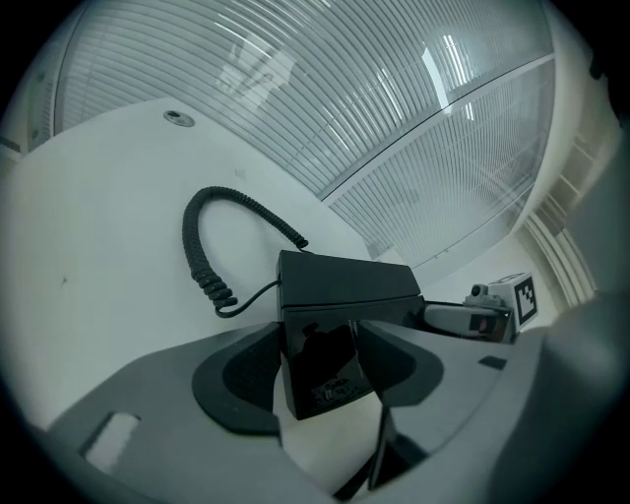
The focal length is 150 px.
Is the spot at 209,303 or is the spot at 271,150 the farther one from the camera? the spot at 271,150
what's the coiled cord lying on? the white tabletop
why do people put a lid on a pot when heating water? A lid traps heat, so the water boils sooner.
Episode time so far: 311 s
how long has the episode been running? 311 s
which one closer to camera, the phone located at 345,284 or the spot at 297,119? the phone located at 345,284
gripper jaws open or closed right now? The gripper is open, with a clear gap between its jaws.
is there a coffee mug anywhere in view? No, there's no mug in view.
